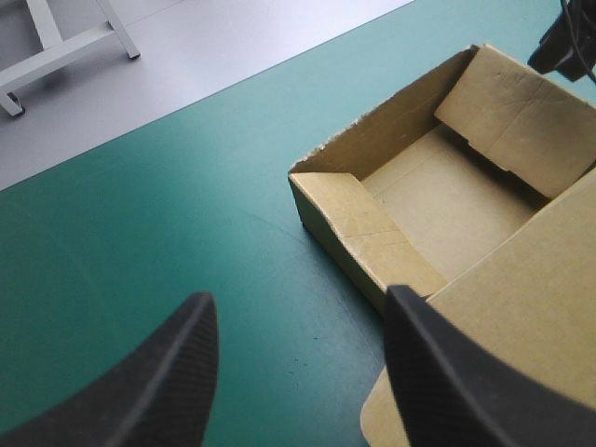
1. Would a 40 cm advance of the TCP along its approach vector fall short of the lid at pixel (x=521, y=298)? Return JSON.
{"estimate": false}
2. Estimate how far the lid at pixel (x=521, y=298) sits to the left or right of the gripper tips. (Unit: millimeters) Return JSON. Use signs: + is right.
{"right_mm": 186}
